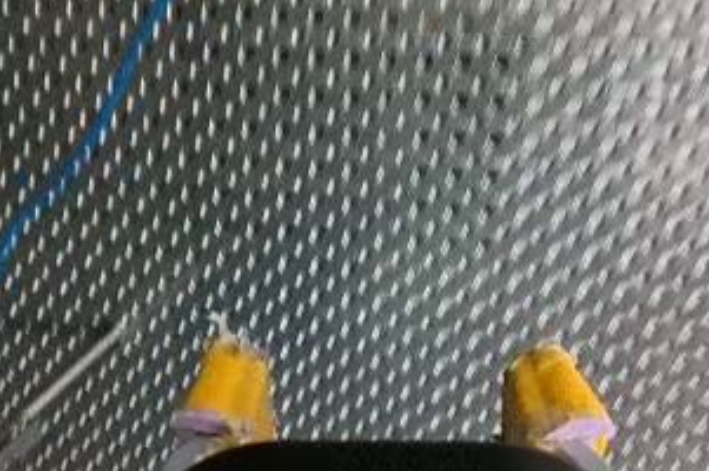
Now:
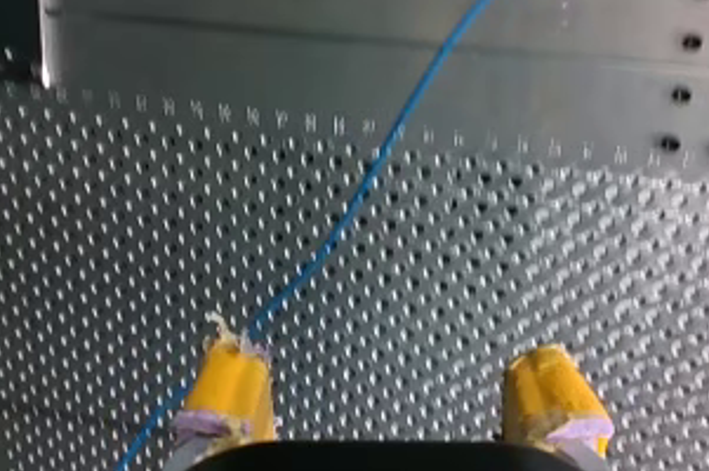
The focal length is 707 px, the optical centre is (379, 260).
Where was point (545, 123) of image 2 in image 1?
out of view
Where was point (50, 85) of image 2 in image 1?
out of view
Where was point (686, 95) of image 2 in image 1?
out of view
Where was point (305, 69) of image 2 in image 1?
out of view
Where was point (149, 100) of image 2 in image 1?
out of view
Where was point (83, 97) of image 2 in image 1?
out of view
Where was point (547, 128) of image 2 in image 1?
out of view
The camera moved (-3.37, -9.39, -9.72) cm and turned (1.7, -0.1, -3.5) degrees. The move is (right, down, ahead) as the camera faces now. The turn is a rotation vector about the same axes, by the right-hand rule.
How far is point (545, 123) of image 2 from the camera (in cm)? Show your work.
In image 1: out of view, so can't triangulate
Depth ≈ 44.1 cm
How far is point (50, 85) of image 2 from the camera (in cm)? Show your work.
In image 1: out of view, so can't triangulate
Depth ≈ 49.6 cm
